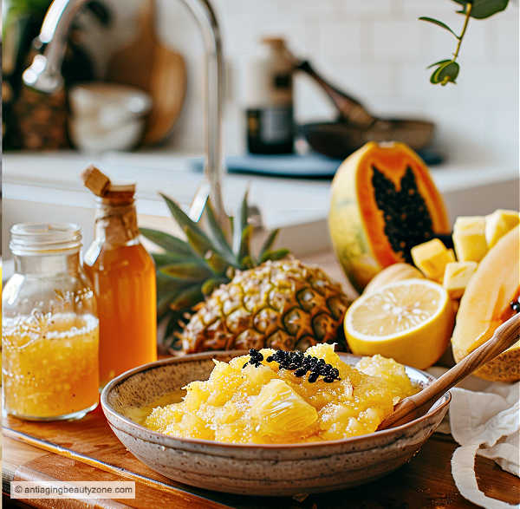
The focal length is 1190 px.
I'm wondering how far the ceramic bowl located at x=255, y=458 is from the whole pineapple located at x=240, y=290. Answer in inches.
10.2
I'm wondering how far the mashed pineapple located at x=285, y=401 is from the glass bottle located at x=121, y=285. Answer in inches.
8.7
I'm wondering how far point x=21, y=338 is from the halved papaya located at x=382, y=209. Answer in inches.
14.6
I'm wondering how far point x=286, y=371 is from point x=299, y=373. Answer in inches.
0.4
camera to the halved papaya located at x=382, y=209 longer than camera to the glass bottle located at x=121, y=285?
Yes.
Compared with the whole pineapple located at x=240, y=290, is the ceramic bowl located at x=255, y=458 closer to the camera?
Yes.
